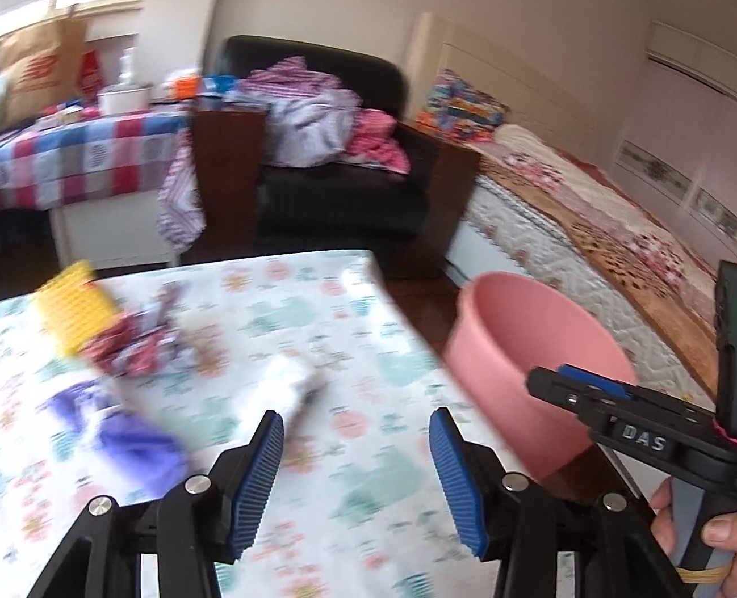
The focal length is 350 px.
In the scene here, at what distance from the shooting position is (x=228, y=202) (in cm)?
83.3

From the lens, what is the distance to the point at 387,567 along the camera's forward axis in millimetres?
151

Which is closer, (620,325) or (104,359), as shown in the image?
(104,359)

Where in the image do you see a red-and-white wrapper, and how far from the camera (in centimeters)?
(135, 342), 20.0 centimeters

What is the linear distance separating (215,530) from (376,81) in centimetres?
158.9

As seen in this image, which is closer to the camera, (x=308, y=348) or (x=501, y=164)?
(x=308, y=348)

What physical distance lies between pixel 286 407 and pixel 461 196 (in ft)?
3.700

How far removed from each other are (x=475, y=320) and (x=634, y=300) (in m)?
0.719

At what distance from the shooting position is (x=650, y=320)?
0.667 metres

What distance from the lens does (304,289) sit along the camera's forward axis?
0.328 metres

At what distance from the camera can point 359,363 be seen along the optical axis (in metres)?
0.275

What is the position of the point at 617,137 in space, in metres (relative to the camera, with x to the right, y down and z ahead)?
(2.218, -1.508, 2.293)

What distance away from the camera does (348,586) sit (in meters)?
0.138

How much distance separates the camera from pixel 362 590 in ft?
0.450

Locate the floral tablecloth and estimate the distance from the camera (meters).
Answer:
[362,540], 0.163 meters

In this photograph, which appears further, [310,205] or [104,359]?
[310,205]

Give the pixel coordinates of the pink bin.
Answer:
(504, 353)

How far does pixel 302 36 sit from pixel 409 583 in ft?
5.551

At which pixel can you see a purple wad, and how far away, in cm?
(135, 444), 15.0 cm

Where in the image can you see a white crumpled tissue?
(288, 382)

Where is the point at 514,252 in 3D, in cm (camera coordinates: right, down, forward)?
(47.8, -16.0, 107.2)

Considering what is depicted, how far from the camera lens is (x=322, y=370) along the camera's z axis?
26.0 centimetres
